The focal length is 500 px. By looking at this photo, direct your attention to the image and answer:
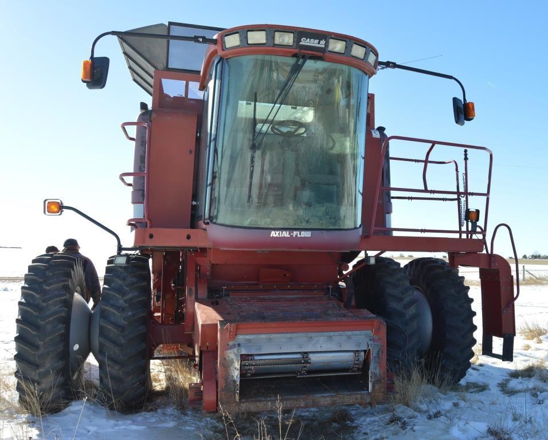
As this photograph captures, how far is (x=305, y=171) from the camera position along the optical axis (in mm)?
4355

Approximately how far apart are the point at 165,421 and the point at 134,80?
547 centimetres

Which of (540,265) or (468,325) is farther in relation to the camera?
(540,265)

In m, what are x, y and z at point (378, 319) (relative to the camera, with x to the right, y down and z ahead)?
(0.88, 0.85, 4.22)

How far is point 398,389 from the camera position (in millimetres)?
4781

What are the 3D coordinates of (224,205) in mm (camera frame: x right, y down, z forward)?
(-427, -126, 4297)

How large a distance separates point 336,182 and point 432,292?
240cm

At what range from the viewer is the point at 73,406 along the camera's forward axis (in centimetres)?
473

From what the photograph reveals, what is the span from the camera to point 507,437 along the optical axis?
3936mm

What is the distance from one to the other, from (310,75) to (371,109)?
6.77 feet

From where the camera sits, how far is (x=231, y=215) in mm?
4281

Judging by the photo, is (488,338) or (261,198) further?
(488,338)

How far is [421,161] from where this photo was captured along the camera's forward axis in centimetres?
620

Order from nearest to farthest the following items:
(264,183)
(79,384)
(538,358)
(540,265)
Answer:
(264,183)
(79,384)
(538,358)
(540,265)

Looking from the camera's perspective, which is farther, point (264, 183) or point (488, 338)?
point (488, 338)

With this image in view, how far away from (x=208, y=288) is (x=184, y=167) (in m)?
1.32

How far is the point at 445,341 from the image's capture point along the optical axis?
566 centimetres

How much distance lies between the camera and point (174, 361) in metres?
6.84

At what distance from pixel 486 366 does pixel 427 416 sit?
272cm

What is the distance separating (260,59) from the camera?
13.9 ft

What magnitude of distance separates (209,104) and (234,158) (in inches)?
25.8

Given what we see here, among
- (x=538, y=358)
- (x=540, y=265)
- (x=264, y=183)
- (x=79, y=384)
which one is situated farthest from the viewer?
(x=540, y=265)

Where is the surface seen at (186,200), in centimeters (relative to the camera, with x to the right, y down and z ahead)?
(-93, -20, 532)
